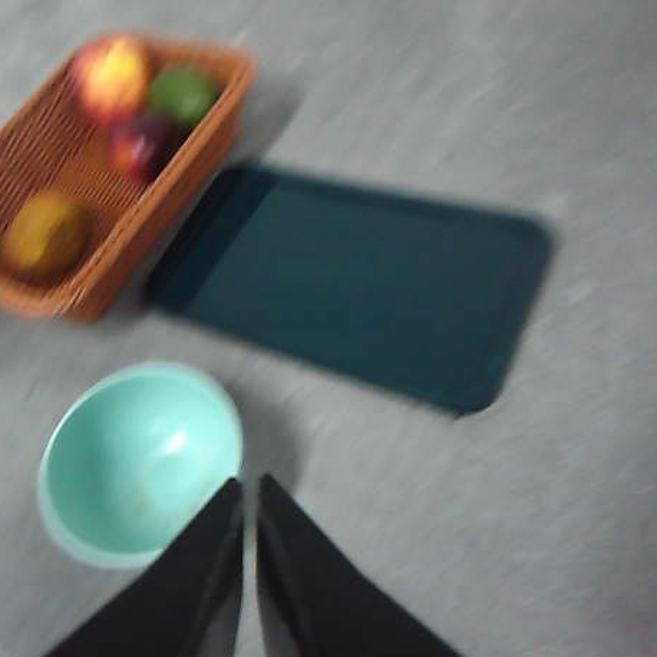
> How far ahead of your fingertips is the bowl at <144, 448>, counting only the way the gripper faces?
0.269 m
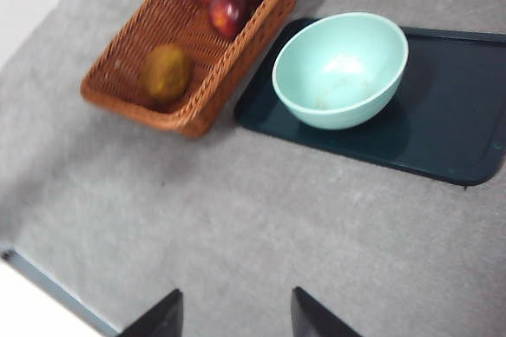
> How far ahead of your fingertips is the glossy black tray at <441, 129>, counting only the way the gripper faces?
0.249 m
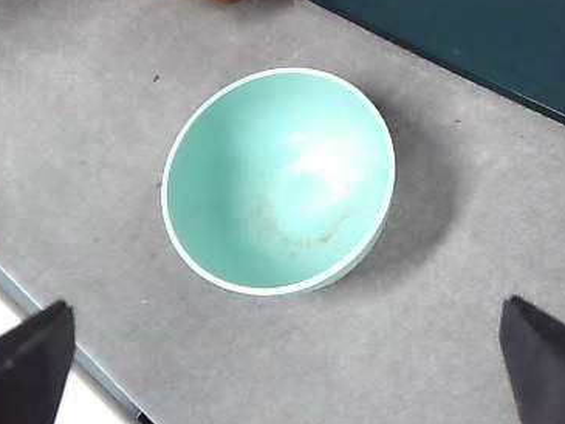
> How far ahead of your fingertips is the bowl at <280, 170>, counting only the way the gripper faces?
0.266 m
